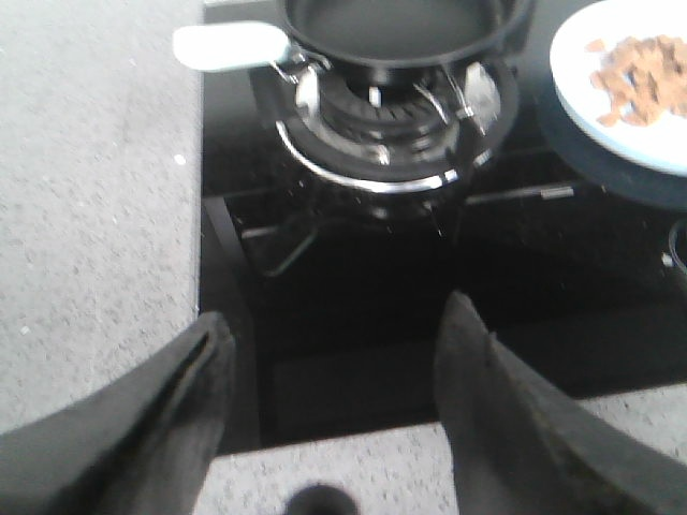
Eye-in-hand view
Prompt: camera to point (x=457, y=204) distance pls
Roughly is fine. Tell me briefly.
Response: Point (x=457, y=204) sits 35 centimeters from the camera.

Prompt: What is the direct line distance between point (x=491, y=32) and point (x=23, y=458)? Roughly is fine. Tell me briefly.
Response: The Euclidean distance from point (x=491, y=32) to point (x=23, y=458) measures 36 centimeters.

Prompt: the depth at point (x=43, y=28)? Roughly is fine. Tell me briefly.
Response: Seen from the camera, point (x=43, y=28) lies at a depth of 50 centimeters.

